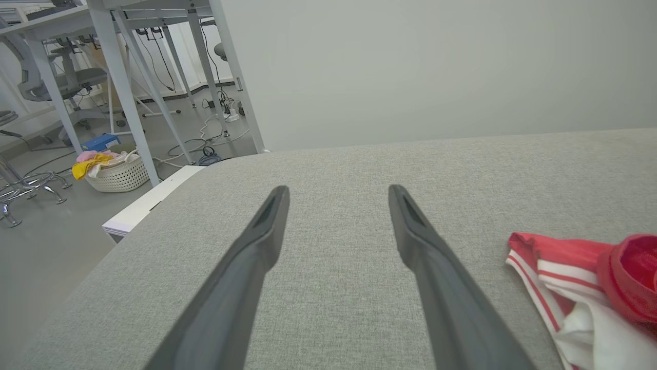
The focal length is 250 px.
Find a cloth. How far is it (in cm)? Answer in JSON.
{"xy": [80, 167], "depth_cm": 108.5}
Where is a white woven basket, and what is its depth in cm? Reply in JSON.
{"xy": [119, 179], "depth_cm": 114.6}
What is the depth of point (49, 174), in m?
1.43
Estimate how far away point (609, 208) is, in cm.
23.6
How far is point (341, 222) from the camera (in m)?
0.28
